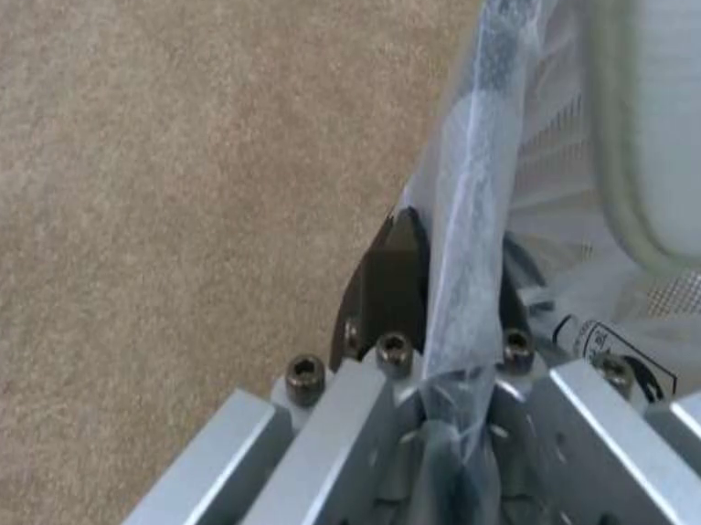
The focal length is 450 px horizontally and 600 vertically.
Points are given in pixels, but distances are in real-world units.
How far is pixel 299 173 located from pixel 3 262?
0.244 metres

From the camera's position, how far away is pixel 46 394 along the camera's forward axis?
351mm

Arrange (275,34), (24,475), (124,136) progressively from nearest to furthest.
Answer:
(24,475) < (124,136) < (275,34)

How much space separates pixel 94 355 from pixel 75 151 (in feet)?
0.474

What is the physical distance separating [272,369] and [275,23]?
276 millimetres

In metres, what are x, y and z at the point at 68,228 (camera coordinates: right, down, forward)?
(-0.236, -0.022, 0.388)

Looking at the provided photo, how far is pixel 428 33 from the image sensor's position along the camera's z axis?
493 millimetres

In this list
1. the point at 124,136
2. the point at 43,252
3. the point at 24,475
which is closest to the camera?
the point at 24,475

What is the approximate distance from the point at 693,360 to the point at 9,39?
1.888 ft

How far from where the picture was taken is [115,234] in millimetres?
391

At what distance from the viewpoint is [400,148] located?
0.447 meters

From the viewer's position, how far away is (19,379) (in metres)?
0.352

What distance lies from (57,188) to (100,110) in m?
0.067

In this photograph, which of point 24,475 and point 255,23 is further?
point 255,23

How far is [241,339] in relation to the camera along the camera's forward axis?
0.378 m

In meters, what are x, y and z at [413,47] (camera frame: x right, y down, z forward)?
(0.071, -0.180, 0.484)

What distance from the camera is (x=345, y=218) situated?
0.419 meters

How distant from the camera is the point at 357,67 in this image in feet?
1.539

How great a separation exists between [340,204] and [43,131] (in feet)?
0.882

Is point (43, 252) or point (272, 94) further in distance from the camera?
point (272, 94)

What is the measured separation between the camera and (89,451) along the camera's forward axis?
0.343 metres

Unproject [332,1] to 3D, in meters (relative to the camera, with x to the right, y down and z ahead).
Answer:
(-0.020, -0.218, 0.489)
